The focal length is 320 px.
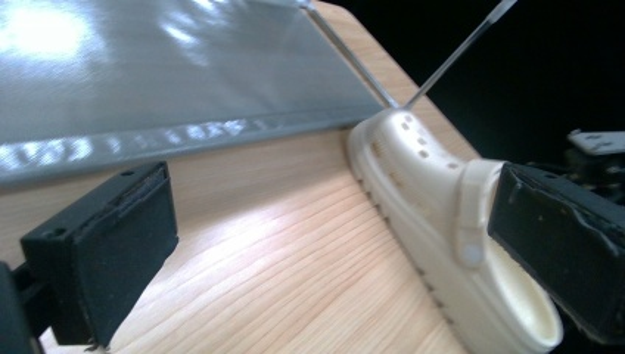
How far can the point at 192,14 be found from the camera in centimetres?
34.9

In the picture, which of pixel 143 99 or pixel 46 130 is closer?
pixel 46 130

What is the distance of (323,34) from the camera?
0.51 metres

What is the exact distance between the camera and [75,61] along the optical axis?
235 mm

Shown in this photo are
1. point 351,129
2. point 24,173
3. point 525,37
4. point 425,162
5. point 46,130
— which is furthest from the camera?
point 525,37

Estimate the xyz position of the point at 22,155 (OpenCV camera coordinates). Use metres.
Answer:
(-0.161, -0.012, 0.176)

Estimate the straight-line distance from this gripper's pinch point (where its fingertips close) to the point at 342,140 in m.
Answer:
0.26

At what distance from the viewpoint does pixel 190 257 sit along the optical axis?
0.651 ft

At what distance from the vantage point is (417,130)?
322mm

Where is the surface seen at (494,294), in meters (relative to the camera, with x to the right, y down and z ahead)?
(0.146, 0.094, 0.255)

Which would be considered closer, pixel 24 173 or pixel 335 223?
pixel 24 173

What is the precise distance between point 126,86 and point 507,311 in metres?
0.35

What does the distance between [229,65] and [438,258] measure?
0.905 feet

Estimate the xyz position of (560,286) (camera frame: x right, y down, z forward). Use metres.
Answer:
(0.055, 0.024, 0.071)

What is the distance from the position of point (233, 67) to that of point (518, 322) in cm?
34.3

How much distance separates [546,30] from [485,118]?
0.693ft

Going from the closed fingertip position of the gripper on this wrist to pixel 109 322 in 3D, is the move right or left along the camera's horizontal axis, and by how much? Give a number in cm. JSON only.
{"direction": "left", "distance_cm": 4.6}

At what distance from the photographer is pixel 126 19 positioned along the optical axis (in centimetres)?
28.8

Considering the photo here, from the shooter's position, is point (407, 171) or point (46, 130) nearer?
point (46, 130)

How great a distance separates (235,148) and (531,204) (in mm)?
228

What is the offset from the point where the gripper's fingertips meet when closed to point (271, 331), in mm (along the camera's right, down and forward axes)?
(-30, 100, 91)

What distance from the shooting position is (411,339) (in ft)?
0.82

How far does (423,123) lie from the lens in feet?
1.68

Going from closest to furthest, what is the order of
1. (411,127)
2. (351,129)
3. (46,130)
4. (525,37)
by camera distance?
(46,130)
(411,127)
(351,129)
(525,37)

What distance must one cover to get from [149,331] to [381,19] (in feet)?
2.65

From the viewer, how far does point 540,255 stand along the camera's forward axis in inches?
2.96

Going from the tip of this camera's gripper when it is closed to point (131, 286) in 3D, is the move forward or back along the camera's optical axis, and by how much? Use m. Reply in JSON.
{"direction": "back", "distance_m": 0.036}
